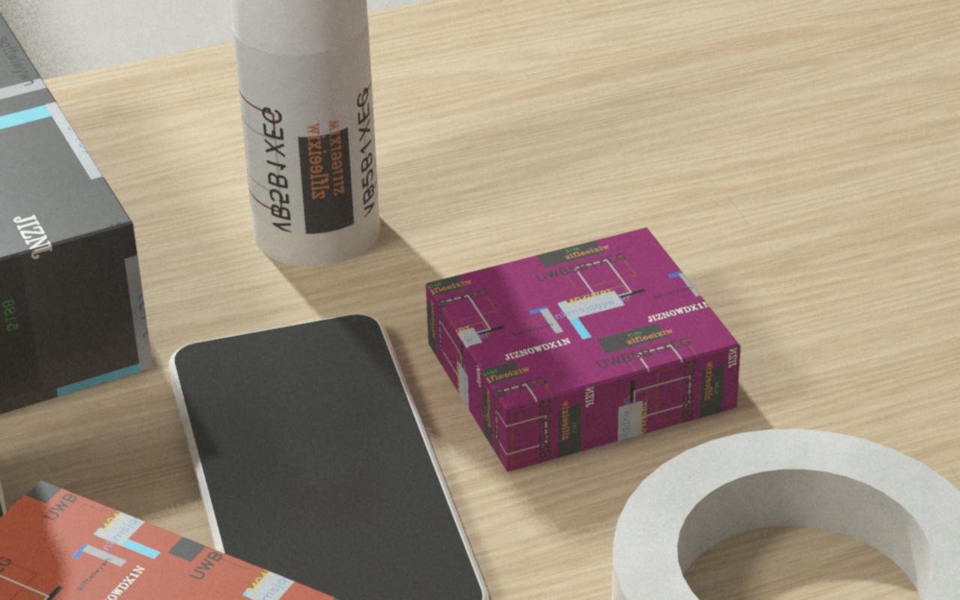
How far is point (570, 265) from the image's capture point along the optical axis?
0.800 m

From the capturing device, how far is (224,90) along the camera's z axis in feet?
3.113

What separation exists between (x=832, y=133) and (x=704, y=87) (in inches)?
2.35

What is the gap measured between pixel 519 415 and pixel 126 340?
0.144 m

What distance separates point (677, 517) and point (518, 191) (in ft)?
0.712

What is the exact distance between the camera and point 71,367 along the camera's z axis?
0.788m

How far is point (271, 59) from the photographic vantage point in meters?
0.798

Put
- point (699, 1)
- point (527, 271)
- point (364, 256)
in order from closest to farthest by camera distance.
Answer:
point (527, 271)
point (364, 256)
point (699, 1)

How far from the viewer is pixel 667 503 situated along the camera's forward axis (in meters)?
0.709

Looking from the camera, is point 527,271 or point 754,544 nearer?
point 754,544

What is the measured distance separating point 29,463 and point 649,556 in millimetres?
215

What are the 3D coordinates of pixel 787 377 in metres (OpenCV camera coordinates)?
(0.106, 0.027, 0.794)

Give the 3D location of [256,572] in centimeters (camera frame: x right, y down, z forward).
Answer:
(-6.1, 7.5, 63.1)

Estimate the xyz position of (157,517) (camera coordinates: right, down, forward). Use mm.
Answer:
(-104, 70, 744)

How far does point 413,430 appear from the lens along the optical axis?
2.503 feet

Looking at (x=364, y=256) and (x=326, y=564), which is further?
(x=364, y=256)

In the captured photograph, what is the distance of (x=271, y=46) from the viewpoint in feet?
2.608

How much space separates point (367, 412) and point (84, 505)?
140mm

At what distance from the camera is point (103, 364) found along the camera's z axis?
794 millimetres

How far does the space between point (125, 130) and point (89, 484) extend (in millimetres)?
213

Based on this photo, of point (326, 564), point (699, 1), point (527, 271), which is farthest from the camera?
point (699, 1)

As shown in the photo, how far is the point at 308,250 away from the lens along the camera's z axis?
2.775 feet
